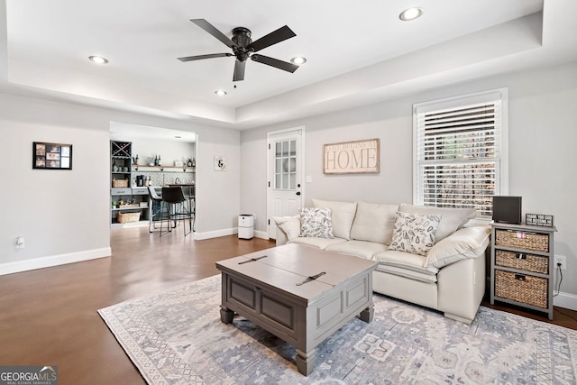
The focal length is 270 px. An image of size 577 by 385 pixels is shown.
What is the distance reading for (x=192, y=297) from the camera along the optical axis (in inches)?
109

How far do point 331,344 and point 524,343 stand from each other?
1418 millimetres

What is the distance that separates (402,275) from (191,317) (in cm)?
200

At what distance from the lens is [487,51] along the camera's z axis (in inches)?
99.5

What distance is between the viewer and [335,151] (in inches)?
170

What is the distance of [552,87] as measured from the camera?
261 centimetres

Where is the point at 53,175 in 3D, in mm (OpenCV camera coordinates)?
(-3353, -245, 3816)

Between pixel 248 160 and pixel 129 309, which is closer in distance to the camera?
pixel 129 309

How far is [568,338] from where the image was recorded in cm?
203

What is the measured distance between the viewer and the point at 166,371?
1.69m

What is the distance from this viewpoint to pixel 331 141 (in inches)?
173

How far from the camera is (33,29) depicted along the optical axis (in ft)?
8.34

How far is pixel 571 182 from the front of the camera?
8.27 feet

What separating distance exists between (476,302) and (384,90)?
248cm

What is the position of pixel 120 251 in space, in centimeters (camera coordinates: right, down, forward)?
(-287, 100, 457)

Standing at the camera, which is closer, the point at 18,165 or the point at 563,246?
the point at 563,246

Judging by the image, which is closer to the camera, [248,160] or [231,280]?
[231,280]

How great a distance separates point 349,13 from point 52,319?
373 cm

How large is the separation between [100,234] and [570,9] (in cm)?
578

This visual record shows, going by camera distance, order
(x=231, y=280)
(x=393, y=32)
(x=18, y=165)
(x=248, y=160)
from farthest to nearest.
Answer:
(x=248, y=160) > (x=18, y=165) > (x=393, y=32) > (x=231, y=280)

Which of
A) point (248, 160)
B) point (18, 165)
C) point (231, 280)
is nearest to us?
point (231, 280)

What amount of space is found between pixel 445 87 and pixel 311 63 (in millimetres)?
1645

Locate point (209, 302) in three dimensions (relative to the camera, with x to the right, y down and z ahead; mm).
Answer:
(-785, 1095, 2660)
